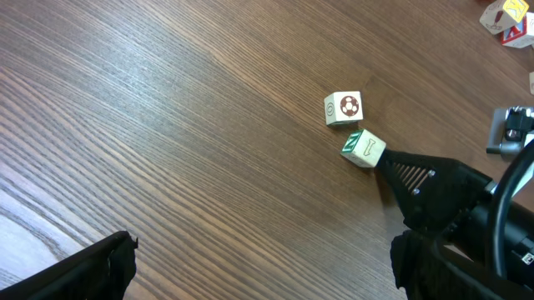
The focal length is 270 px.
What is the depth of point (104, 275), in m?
0.079
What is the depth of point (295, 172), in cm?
29.5
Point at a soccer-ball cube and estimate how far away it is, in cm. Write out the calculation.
Pixel: (344, 109)
Edges: (325, 109), (361, 106)
Size in the image = √((361 - 325)² + (109 - 106)²) = 36 px
True size ≈ 3.8 cm
Distance from the camera = focal length × true size / size in the image = 270 × 3.8 / 36 = 28.5 cm
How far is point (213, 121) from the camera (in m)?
0.283
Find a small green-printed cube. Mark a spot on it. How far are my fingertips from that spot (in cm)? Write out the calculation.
Where the fingertips would meet: at (264, 246), depth ≈ 9.5 cm
Small green-printed cube: at (364, 147), depth ≈ 27.9 cm
Ahead = object depth - fingertip depth = 27.9 - 9.5 = 18.4 cm
Right of the fingertips ≈ 10.1 cm
Down from the fingertips ≈ -3.7 cm
Straight-line distance = √(ahead² + right² + down²) = √(18.4² + 10.1² + (-3.7)²) = 21.3 cm
